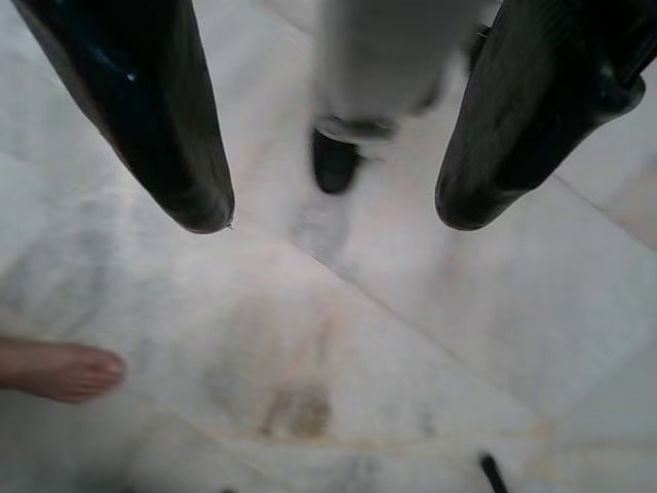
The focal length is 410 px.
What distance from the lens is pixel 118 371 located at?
0.62 metres

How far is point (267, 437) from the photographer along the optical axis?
0.63 metres

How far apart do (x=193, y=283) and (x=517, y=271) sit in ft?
1.62

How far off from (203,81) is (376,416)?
640mm

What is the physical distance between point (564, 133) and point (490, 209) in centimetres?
2.5

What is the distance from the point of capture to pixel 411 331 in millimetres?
641

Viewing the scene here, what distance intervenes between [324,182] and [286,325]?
8.68 inches

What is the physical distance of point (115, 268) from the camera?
60.7cm

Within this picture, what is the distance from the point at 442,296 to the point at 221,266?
33.9cm

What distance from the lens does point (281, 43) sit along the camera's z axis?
0.60m

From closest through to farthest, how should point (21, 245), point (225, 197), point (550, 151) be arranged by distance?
point (550, 151)
point (225, 197)
point (21, 245)

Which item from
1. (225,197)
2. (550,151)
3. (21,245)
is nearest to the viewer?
(550,151)

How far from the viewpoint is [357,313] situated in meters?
0.63

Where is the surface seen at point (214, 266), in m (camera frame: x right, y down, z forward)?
(-0.168, 0.022, 0.611)

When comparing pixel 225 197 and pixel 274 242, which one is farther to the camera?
pixel 274 242

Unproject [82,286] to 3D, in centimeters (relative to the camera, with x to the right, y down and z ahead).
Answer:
(-36.2, 5.1, 60.5)

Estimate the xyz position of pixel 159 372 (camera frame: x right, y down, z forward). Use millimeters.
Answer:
(-255, 184, 622)

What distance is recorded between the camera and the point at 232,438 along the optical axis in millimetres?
629

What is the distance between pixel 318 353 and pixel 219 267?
0.652ft

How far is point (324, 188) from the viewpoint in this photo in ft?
1.98

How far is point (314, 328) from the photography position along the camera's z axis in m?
0.62

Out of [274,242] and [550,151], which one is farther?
[274,242]

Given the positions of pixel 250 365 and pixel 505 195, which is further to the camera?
pixel 250 365
